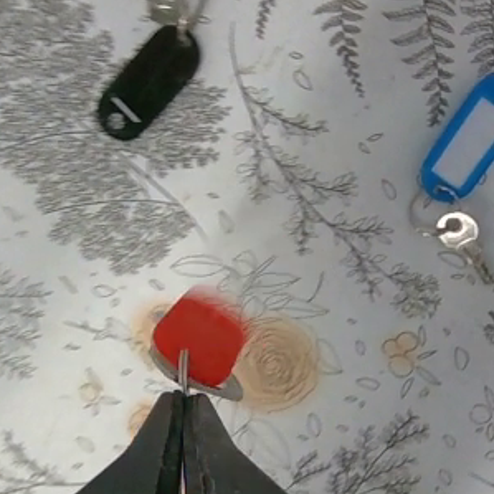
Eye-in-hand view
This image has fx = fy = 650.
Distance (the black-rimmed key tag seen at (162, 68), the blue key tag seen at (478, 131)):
11.8 centimetres
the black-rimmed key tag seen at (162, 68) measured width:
2.2 centimetres
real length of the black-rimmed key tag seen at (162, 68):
4.8 centimetres
